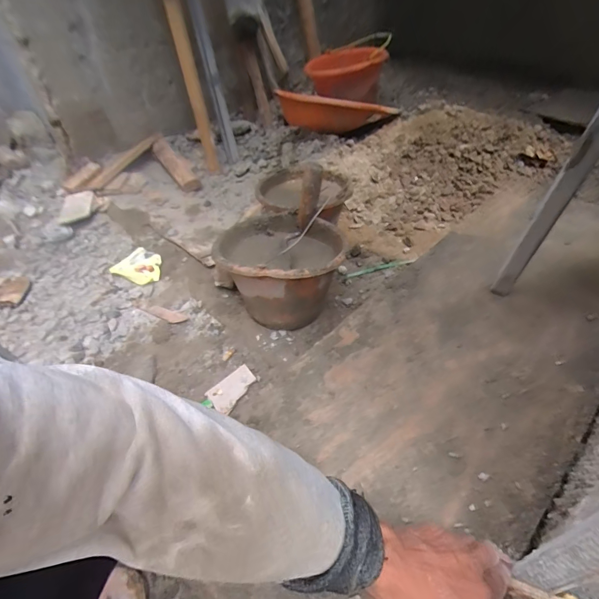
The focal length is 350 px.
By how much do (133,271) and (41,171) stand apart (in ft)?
2.660

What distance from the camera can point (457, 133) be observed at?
117.8 cm

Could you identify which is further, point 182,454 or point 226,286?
point 226,286

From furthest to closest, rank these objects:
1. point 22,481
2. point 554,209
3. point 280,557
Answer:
point 554,209
point 280,557
point 22,481

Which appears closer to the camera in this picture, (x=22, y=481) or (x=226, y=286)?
(x=22, y=481)

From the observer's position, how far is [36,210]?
1209mm

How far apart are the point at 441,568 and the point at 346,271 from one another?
25.13 inches

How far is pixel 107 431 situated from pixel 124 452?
0.017 metres

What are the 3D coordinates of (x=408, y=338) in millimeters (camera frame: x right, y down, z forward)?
(184, 66, 598)

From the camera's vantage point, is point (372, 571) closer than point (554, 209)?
Yes

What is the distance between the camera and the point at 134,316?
82.6 centimetres

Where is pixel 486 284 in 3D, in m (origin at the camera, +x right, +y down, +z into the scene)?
(0.353, -0.027, 0.670)

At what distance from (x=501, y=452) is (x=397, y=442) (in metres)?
0.132

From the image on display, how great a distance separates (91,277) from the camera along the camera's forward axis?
93.9 cm

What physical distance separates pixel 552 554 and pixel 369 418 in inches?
9.70

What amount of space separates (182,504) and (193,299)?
25.29 inches

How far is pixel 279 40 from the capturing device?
1.527m

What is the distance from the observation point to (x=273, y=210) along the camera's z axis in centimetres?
76.0

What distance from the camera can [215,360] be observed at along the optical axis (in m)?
0.739

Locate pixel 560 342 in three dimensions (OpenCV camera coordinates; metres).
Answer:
(0.412, 0.067, 0.560)

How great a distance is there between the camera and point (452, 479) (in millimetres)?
444

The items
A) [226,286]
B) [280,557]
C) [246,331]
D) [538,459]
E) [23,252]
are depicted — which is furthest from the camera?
[23,252]

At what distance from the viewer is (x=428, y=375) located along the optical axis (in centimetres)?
54.9
